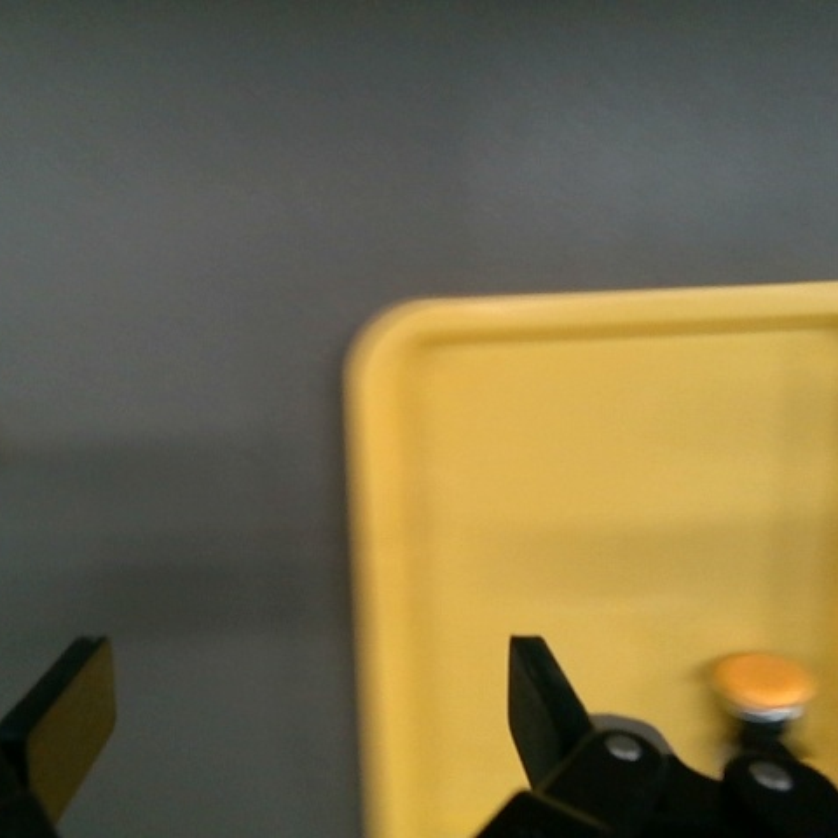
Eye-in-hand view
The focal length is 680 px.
true width of the yellow button at 758,681 (centimeters):
3.0
